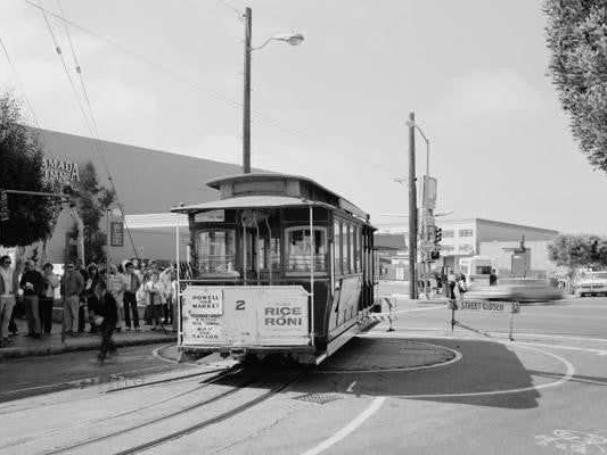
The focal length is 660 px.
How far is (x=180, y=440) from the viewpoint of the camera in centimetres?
653

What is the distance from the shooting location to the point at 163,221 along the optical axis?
52.2 m

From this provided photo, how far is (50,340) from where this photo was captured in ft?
47.1

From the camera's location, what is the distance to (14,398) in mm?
8648

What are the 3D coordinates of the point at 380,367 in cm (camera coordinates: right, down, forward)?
(132, 239, 1126)

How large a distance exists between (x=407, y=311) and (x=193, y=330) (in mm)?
17543

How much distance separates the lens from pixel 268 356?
36.0 feet

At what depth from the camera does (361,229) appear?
46.2 feet

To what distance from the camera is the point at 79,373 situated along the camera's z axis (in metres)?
10.7

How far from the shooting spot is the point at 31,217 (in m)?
18.3

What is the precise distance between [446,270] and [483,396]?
96.5ft

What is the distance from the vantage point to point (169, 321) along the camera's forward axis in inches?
721

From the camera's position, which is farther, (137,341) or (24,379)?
(137,341)

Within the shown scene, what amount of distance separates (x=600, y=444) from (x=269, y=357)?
5676 mm

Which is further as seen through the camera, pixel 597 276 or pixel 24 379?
pixel 597 276

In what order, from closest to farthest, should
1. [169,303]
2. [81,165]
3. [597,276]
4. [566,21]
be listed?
[566,21], [169,303], [597,276], [81,165]

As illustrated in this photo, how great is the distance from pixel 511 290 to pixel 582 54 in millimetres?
25997

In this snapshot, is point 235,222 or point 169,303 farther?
point 169,303

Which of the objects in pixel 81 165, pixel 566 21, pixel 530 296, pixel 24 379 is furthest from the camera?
pixel 81 165

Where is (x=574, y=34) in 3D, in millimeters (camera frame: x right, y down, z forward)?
(3111, -2216, 7621)

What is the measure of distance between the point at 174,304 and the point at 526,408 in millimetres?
11184

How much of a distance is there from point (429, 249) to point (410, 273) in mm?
1634

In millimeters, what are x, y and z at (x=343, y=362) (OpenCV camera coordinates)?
(731, 2478, 12129)
